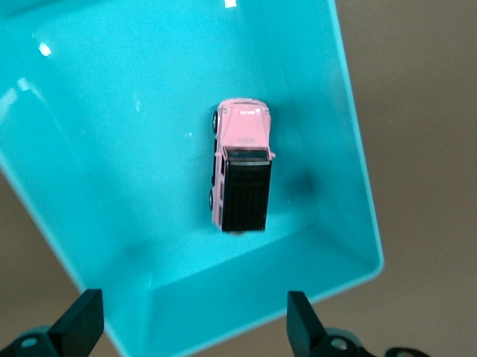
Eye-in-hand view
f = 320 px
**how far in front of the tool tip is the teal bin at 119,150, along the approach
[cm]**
15.0 cm

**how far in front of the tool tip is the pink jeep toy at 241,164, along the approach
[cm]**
11.5 cm

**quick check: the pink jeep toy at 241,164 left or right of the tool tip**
right

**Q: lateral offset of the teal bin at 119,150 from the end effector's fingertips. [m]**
left: 0.083 m

